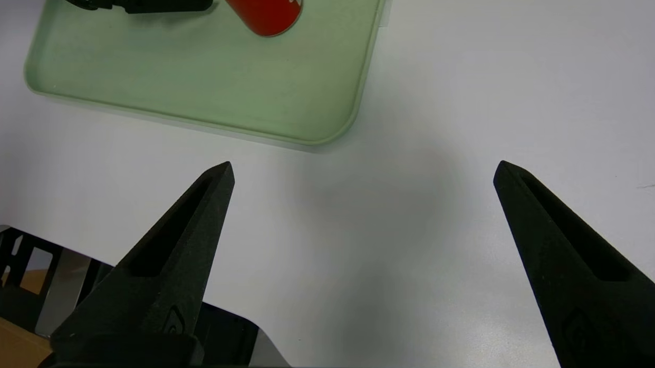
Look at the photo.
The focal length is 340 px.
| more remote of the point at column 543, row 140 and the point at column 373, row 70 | The point at column 373, row 70. |
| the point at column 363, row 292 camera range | 24.6 cm. |
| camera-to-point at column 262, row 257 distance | 27.4 cm. |
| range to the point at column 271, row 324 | 26.3 cm. |
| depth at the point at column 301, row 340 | 25.4 cm. |
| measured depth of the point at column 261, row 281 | 27.1 cm. |
